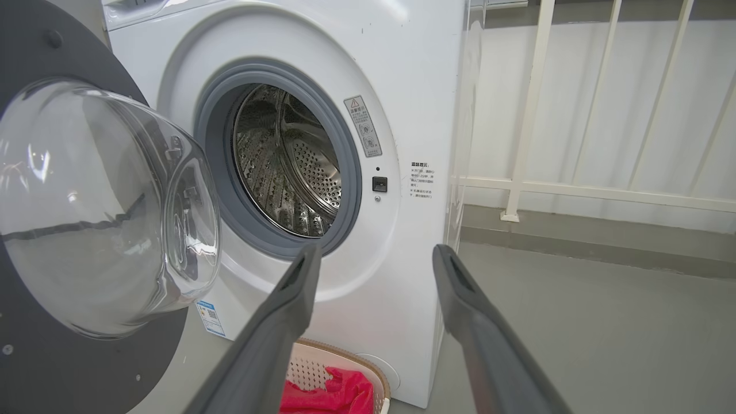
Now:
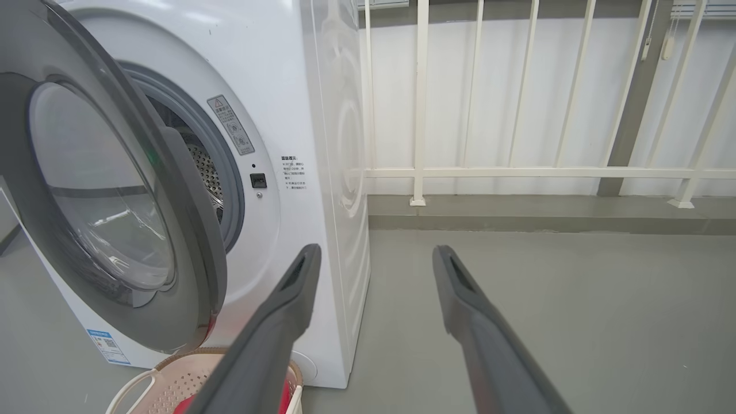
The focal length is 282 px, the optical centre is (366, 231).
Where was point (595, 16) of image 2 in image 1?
out of view
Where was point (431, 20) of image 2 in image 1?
[554, 21]
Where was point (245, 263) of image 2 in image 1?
[346, 266]
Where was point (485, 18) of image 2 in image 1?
[621, 19]
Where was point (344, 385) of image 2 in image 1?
[424, 405]
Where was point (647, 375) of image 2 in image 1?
out of view
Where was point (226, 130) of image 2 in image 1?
[357, 131]
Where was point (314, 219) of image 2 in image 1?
[433, 230]
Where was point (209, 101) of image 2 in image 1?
[346, 101]
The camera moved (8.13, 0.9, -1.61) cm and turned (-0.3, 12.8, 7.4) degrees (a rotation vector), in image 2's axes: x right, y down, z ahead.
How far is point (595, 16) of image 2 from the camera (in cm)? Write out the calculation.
In image 1: out of view, so can't triangulate
Estimated depth ≈ 107.4 cm
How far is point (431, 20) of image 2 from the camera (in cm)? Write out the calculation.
In image 1: (554, 21)
Lens distortion: too large to triangulate
Estimated depth ≈ 115.7 cm
